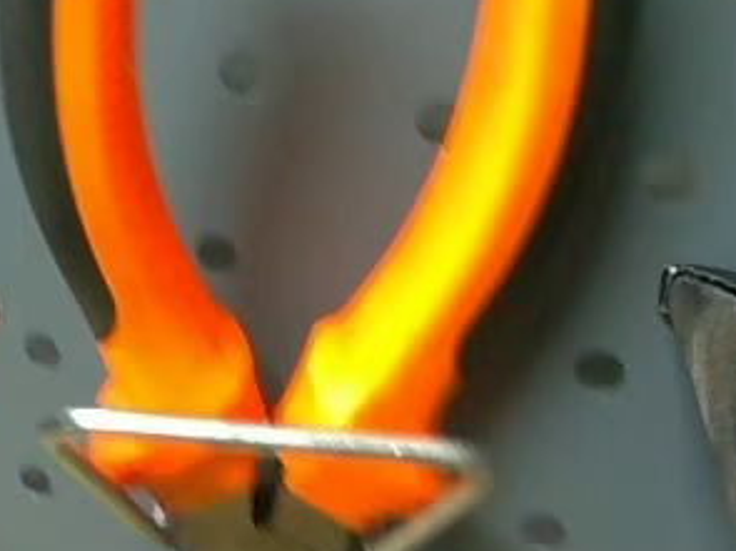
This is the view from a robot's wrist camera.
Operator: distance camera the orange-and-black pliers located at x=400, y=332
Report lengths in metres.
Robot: 0.104 m.
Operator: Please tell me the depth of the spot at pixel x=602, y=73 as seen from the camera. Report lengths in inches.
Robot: 3.6 in.
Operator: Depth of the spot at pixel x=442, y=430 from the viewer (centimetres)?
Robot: 12.7 cm.
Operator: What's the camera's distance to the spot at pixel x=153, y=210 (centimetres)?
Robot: 10.2 cm.
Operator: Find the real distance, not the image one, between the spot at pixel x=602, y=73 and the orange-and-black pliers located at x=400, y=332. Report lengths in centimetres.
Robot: 3.2 cm.
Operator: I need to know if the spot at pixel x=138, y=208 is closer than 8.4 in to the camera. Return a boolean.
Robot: True
